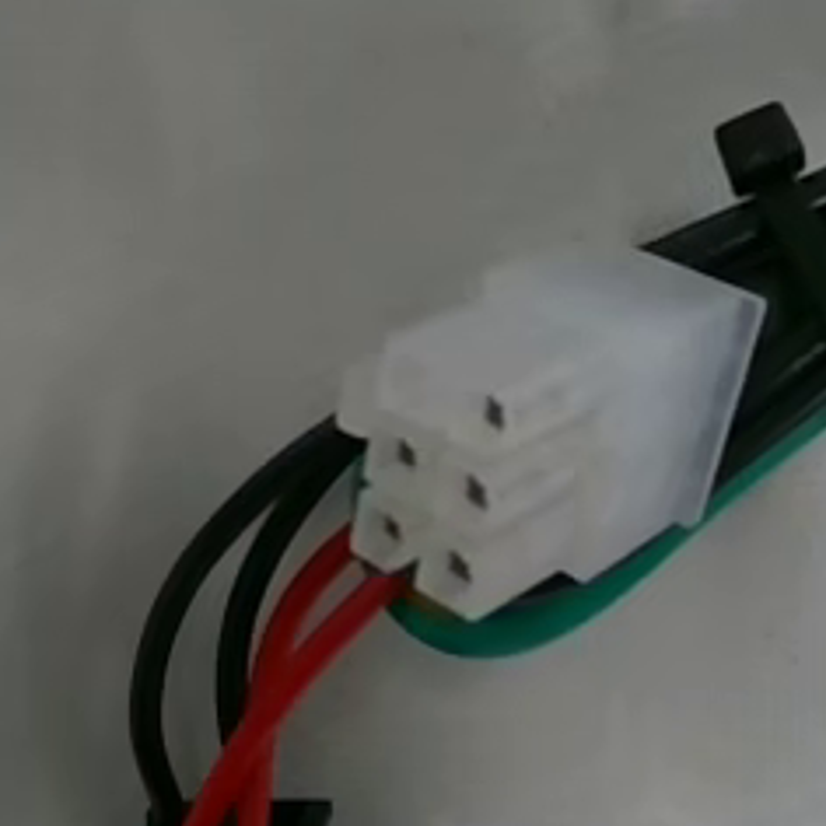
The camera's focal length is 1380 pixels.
Measured across, the white multi-pin housing comes to 0.7 in.
Measured end to end, the white multi-pin housing is approximately 1.0 in.
